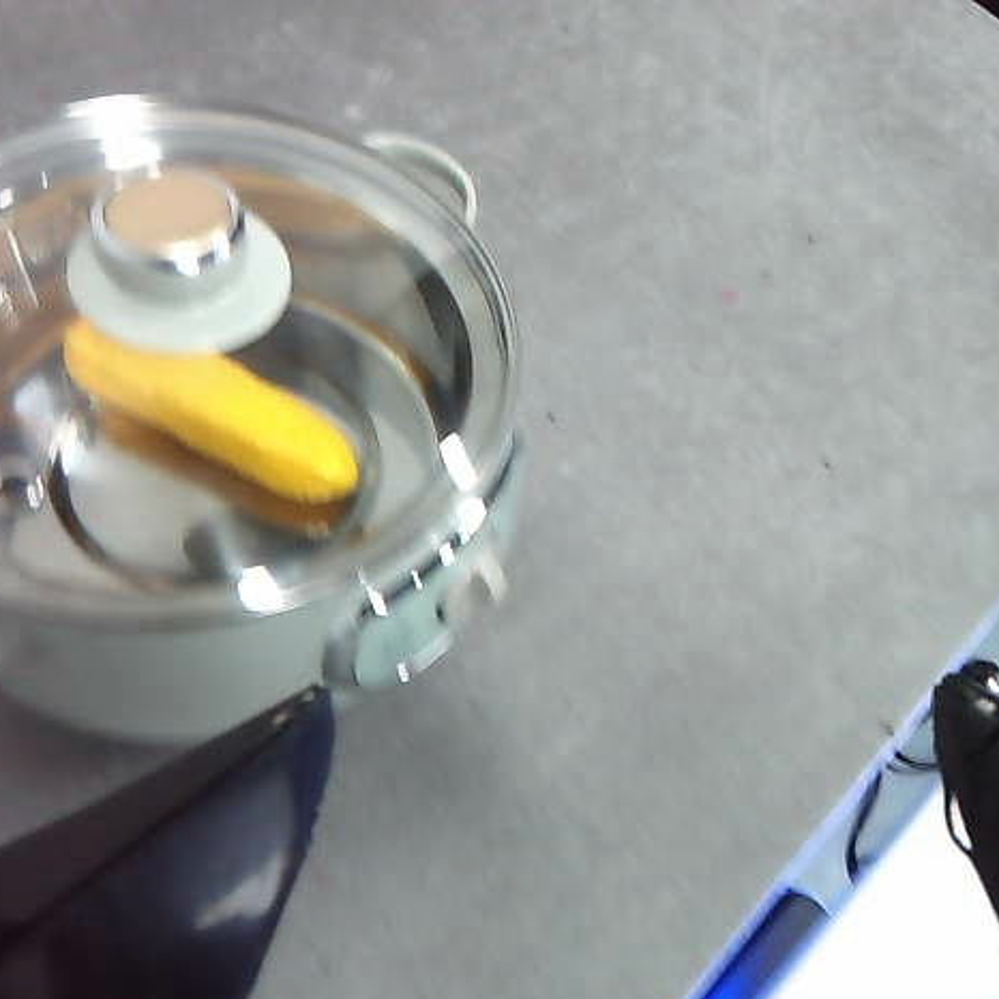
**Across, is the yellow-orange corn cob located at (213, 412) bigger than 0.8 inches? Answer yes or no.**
yes

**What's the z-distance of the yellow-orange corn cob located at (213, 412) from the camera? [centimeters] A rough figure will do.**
41

